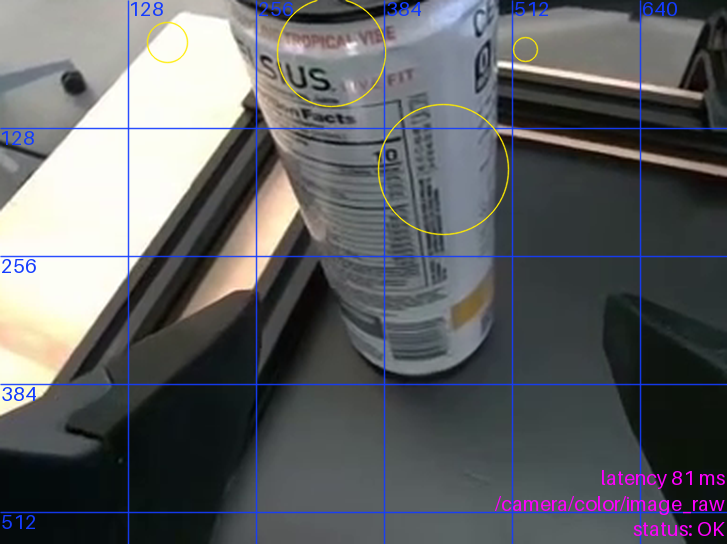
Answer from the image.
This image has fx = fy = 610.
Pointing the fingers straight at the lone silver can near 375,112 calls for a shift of 1.1 cm left and 3.3 cm up.
